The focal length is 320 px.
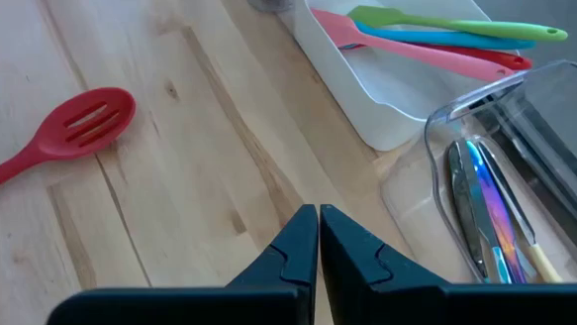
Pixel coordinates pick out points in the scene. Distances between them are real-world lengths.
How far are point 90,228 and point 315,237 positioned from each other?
24.9cm

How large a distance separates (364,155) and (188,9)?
0.807ft

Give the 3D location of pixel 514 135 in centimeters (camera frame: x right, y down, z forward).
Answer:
(23.7, -2.9, 33.3)

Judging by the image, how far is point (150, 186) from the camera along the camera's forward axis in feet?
0.916

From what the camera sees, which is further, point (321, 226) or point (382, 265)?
point (321, 226)

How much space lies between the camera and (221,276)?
260 mm

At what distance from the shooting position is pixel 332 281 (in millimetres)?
88

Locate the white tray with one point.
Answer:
(374, 98)

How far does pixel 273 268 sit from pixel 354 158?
0.847 feet

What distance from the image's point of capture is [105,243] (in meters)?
0.259

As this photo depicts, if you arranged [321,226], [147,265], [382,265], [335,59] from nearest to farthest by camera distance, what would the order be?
1. [382,265]
2. [321,226]
3. [147,265]
4. [335,59]

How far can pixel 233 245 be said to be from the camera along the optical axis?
0.886 ft

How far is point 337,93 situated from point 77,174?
0.808ft

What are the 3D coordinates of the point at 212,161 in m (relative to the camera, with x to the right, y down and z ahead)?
(-0.069, -0.001, 0.295)

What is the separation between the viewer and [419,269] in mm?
64

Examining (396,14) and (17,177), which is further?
(396,14)

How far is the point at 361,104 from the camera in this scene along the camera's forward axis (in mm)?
287

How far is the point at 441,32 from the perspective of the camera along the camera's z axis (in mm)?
298
